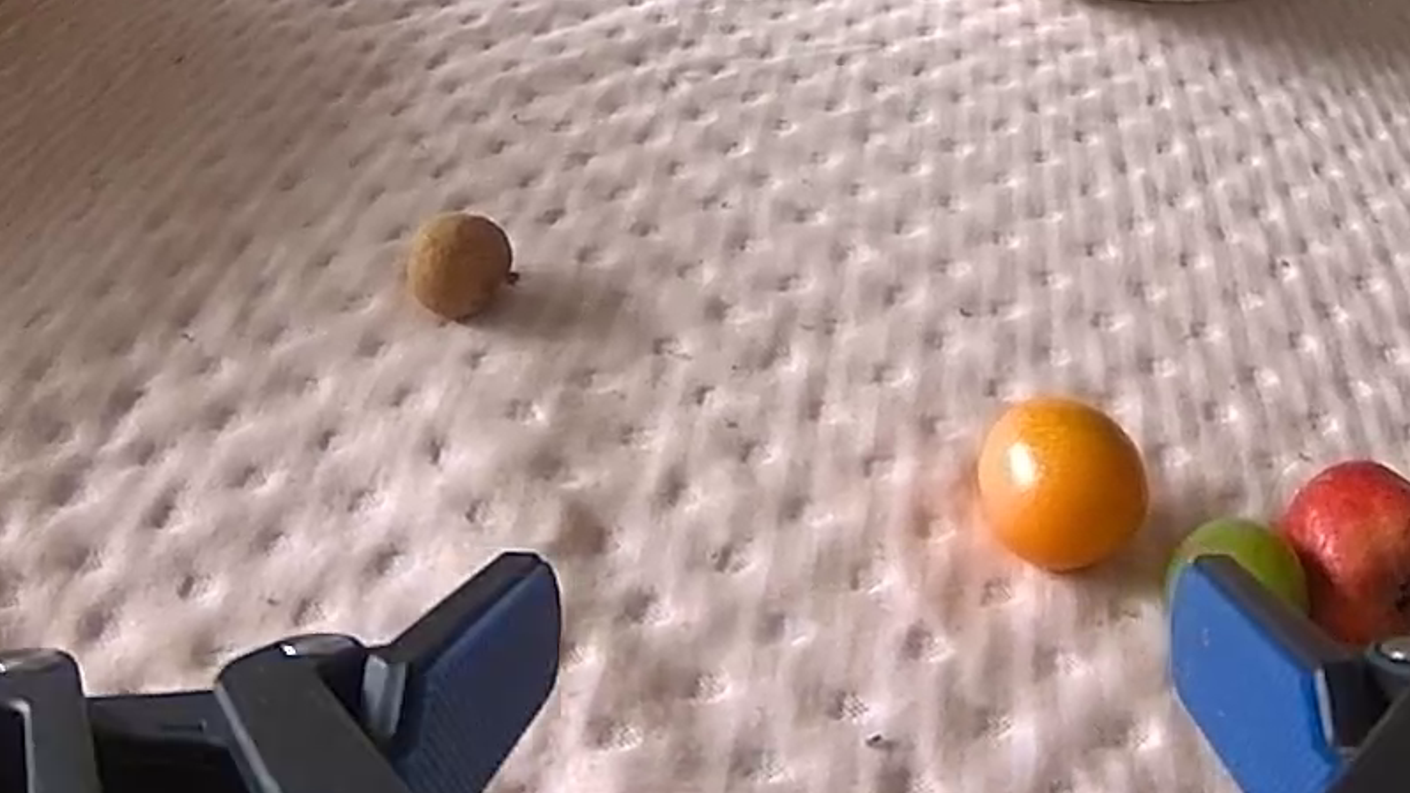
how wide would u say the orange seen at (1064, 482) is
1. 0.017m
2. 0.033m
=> 2
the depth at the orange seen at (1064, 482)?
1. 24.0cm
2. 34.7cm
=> 1
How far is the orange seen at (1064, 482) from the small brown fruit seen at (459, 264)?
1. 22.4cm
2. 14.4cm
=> 2
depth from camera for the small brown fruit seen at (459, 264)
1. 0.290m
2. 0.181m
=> 1
